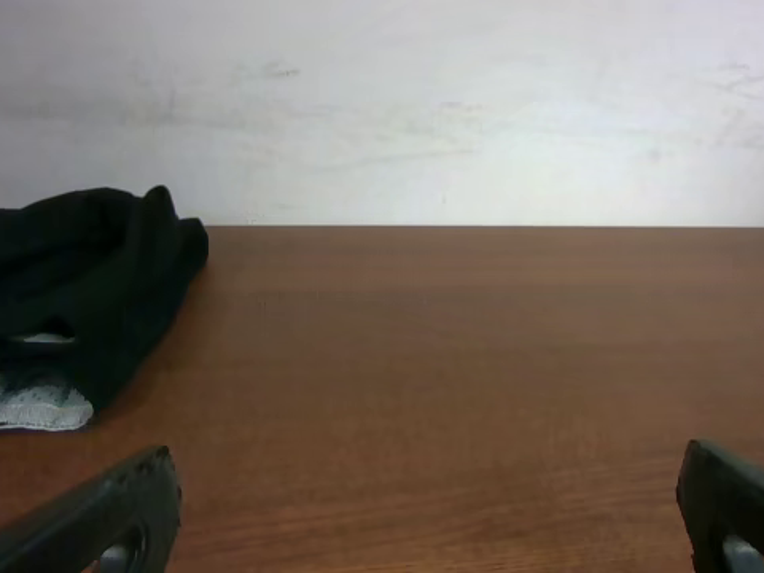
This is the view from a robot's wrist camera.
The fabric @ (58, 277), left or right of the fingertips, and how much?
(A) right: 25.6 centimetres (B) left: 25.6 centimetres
B
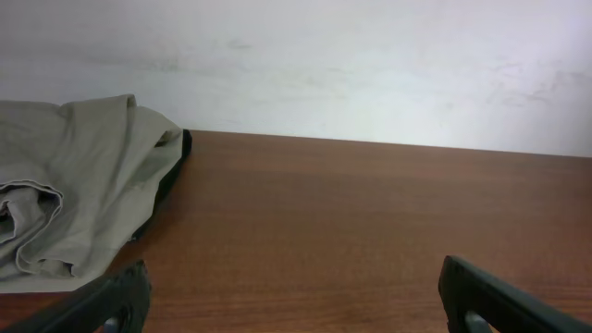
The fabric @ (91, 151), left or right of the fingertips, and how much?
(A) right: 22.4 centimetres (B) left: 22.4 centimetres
B
